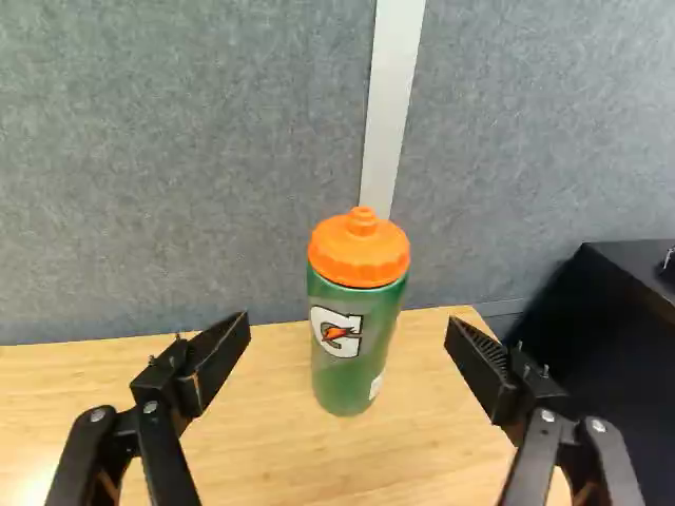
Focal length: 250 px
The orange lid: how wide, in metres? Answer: 0.067
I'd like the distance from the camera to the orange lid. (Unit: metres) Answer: 0.157
